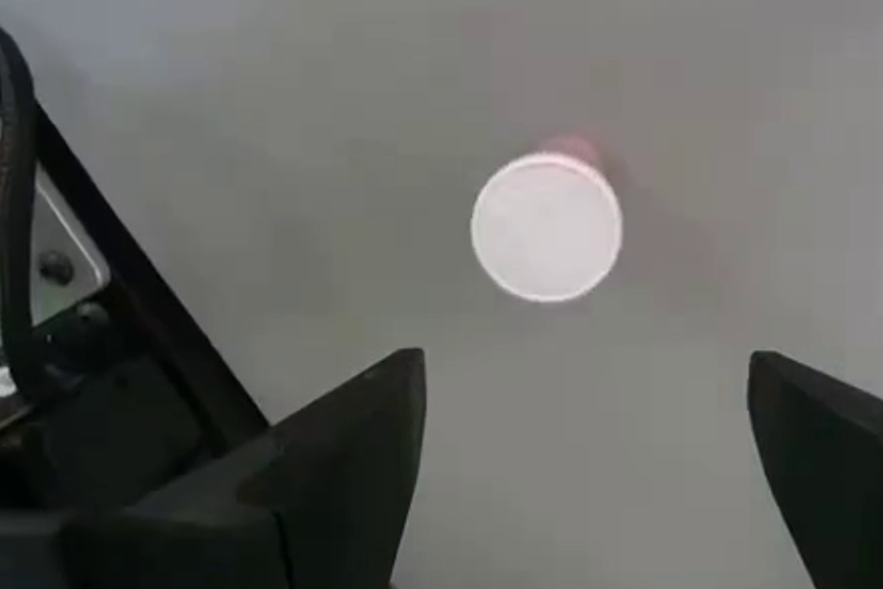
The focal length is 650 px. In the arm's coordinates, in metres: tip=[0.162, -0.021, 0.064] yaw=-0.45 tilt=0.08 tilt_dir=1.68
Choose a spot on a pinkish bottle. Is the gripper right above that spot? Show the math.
Pinkish bottle: pixel (549, 227)
Spot straight below the gripper: (578, 248)
Error right in the picture ≈ -0.007 m
Error up in the picture ≈ 0.020 m
Picture right, in the arm's axes = (cos(yaw), sin(yaw)) = (cos(-0.45), sin(-0.45)) = (0.900, -0.435)
Picture up, in the arm's axes = (-sin(yaw), cos(yaw)) = (0.435, 0.900)
Move = error right * picture right + error up * picture up = -0.007 * (0.900, -0.435) + 0.020 * (0.435, 0.900) = (0.002, 0.021) m
New position = tip + move = (0.162, -0.021) + (0.002, 0.021) = (0.164, 0.000) m
Distance to move = sqrt(0.002^2 + 0.021^2) = 0.021 m
Lined up (within 0.02 m)? 0.021 >= 0.02, so no
